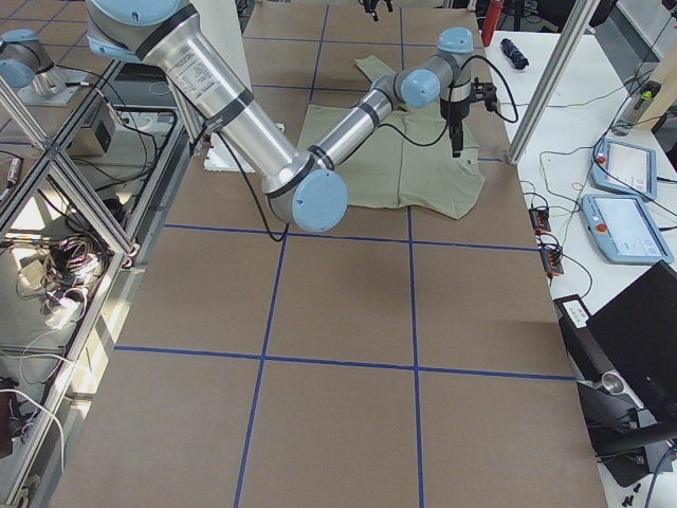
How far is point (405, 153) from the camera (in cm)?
145.3
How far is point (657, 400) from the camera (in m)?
0.89
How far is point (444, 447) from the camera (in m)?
0.90
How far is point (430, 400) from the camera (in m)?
0.96
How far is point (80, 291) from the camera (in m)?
1.89
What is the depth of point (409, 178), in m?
1.39
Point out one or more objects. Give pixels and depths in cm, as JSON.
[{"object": "black laptop", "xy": [624, 356], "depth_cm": 92.2}, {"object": "aluminium frame post", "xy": [557, 73], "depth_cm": 113.6}, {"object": "dark folded umbrella", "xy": [519, 61], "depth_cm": 196.9}, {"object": "red cylinder bottle", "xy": [492, 16], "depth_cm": 199.2}]
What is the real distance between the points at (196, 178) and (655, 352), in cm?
139.1
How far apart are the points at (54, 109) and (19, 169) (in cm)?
36.7
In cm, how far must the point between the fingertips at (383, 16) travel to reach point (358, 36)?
33.8
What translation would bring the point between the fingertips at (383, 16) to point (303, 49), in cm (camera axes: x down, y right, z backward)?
2.0, -36.3, -23.4
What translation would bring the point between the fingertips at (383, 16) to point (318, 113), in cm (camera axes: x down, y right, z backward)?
43.3, -27.1, 5.6
